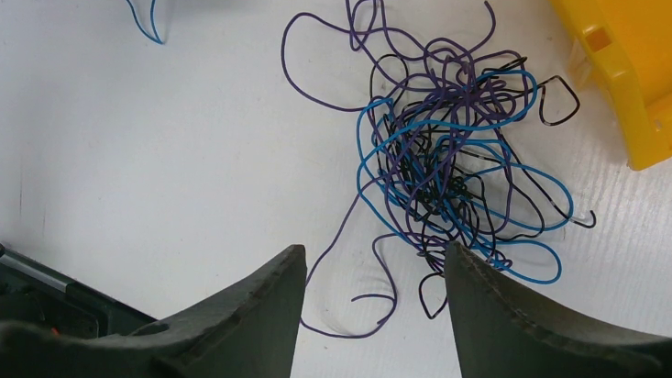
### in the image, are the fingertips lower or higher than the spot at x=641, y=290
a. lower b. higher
b.

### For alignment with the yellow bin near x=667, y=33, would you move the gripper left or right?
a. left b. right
b.

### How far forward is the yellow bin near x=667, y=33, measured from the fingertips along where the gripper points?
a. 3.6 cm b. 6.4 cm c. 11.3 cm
c.

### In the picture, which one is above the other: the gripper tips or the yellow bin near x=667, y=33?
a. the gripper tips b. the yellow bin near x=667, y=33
b.

